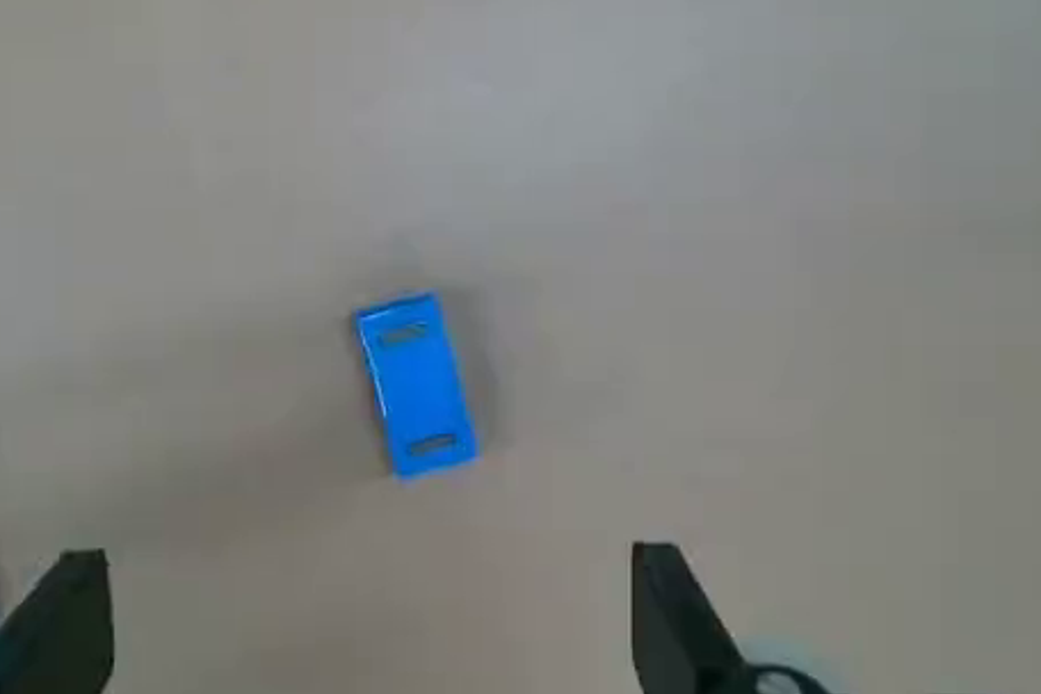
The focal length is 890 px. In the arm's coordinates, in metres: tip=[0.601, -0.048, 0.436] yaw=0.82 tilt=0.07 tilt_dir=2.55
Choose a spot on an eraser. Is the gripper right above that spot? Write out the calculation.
Eraser: at (418, 382)
Spot straight below the gripper: (424, 300)
Gap right in the picture: about -0.003 m
Gap up in the picture: about -0.051 m
Picture right, in the arm's axes = (cos(yaw), sin(yaw)) = (cos(0.82), sin(0.82)) = (0.682, 0.731)
Picture up, in the arm's axes = (-sin(yaw), cos(yaw)) = (-0.731, 0.682)
Move = gap right * picture right + gap up * picture up = -0.003 * (0.682, 0.731) + (-0.051) * (-0.731, 0.682) = (0.035, -0.037) m
New position = tip + move = (0.601, -0.048) + (0.035, -0.037) = (0.636, -0.085) m
Length of the move = sqrt(0.035^2 + (-0.037)^2) = 0.051 m
Lined up (within 0.02 m)? 0.051 >= 0.02, so no
